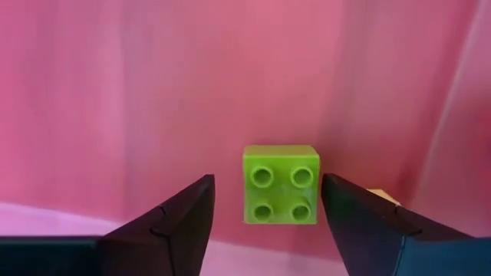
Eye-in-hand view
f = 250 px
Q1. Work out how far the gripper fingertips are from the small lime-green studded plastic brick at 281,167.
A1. 0.4 in.

